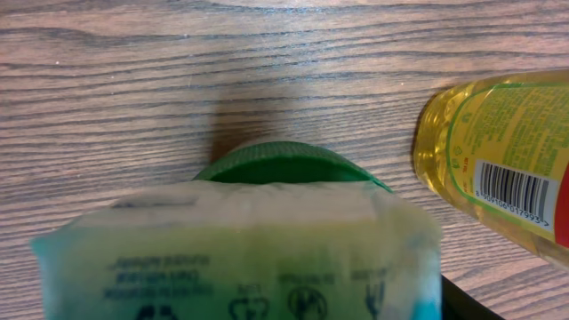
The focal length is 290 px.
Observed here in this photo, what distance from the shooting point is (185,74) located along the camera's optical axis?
135 millimetres

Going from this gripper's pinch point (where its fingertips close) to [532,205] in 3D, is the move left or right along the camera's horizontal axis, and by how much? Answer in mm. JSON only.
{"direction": "right", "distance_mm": 79}

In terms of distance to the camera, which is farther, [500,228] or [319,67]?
[319,67]

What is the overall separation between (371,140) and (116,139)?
127mm

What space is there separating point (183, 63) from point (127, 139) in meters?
0.045

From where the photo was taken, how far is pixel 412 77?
0.147 m

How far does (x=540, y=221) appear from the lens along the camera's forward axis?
8.8cm

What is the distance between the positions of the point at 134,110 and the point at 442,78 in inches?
6.07

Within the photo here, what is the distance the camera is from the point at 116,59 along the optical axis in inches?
5.14

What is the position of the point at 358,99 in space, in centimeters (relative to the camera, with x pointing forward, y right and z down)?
(14.6, 3.7, -3.1)

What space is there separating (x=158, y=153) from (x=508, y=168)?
0.146 meters

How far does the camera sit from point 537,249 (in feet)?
0.312

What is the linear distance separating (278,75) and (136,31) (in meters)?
0.067

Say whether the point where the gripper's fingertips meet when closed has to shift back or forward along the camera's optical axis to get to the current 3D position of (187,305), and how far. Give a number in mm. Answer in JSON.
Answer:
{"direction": "back", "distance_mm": 49}

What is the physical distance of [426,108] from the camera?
0.151 meters

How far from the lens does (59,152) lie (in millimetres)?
137

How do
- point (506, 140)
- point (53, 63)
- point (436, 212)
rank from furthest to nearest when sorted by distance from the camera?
point (436, 212)
point (53, 63)
point (506, 140)

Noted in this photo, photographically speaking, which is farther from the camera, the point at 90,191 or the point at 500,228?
the point at 90,191

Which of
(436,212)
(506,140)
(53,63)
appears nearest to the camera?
(506,140)

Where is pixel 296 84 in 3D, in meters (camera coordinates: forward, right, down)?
(0.141, 0.005, -0.038)

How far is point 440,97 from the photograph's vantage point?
143mm

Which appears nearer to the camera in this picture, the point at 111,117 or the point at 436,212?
the point at 111,117

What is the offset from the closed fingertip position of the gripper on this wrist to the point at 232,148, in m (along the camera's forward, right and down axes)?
(0.050, -0.026, -0.040)

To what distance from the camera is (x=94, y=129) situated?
13.6cm

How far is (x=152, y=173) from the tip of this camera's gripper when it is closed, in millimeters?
86

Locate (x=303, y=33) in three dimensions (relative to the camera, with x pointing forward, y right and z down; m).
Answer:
(0.137, 0.009, -0.060)
